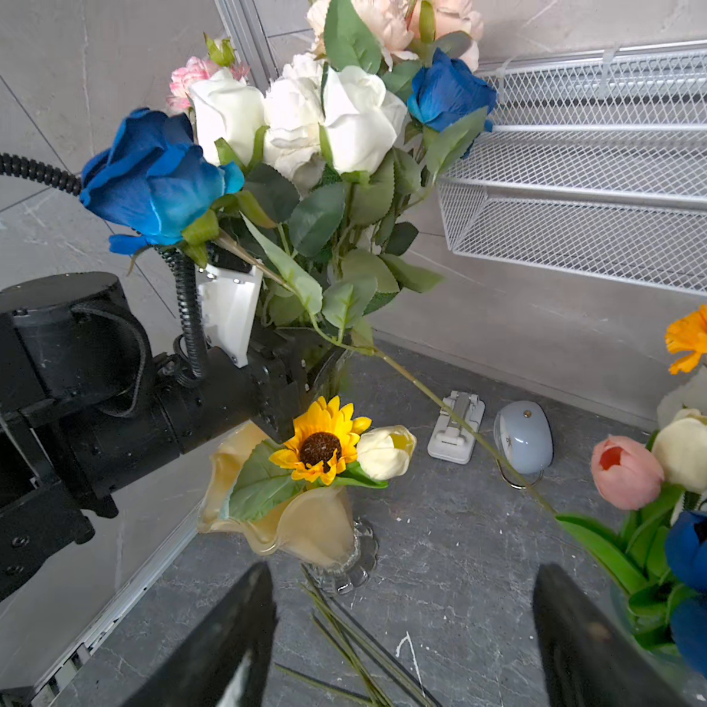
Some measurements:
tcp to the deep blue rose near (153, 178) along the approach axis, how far Around 4.7in.
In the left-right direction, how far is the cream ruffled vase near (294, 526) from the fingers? 3.9in left.
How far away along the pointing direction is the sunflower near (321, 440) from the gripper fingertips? Around 7.7in.
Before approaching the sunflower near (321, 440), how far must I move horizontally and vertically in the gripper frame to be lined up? 2.9in left, 4.5in down.
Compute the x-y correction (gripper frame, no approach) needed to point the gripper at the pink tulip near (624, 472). 4.5in right, 2.3in down.
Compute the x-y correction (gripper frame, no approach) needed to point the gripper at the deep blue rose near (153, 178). 4.4in left, 3.0in up.
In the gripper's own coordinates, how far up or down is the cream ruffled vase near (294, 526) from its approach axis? 7.3in down.
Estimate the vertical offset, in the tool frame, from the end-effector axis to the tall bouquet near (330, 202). 2.4in up.
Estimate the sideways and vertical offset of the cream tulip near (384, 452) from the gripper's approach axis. 0.8in left, 3.4in down.
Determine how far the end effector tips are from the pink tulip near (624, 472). Around 6.4in.
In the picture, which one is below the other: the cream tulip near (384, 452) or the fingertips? The fingertips.
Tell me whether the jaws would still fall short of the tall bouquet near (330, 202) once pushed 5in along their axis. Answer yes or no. Yes.
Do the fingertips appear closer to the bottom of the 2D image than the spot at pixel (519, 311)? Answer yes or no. Yes.
